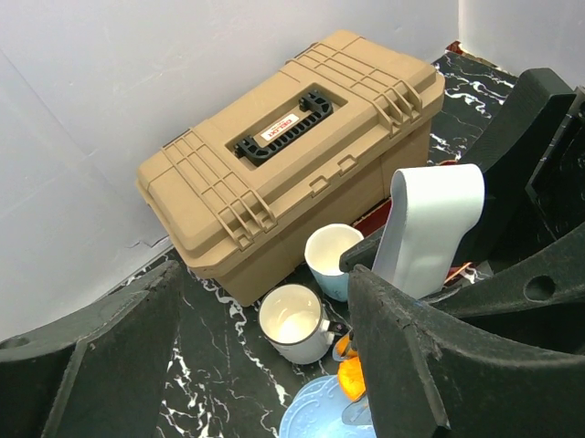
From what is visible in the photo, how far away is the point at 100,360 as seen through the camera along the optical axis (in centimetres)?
7.7

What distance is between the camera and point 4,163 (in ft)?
1.78

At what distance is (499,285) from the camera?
14.2cm

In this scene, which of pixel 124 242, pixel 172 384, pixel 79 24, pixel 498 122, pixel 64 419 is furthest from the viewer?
pixel 124 242

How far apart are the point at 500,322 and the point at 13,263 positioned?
0.72 metres

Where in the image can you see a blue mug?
(332, 258)

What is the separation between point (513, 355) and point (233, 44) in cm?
67.5

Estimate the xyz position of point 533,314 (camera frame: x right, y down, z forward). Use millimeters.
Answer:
(85, 34, 144)

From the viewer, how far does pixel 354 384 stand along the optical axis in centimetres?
29.9

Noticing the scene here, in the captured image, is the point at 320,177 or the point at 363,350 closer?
the point at 363,350

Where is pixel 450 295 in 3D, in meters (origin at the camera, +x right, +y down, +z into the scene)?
(0.060, 0.029, 0.153)

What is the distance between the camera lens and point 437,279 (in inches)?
6.09

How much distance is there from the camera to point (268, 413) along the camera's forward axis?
0.54 meters

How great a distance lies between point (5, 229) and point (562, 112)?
0.71m

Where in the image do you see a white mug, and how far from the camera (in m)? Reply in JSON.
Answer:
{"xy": [296, 321], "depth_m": 0.519}

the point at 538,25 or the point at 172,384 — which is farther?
the point at 538,25

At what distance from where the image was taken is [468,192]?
5.07 inches

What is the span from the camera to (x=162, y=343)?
0.12 meters

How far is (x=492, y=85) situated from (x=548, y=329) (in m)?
0.78
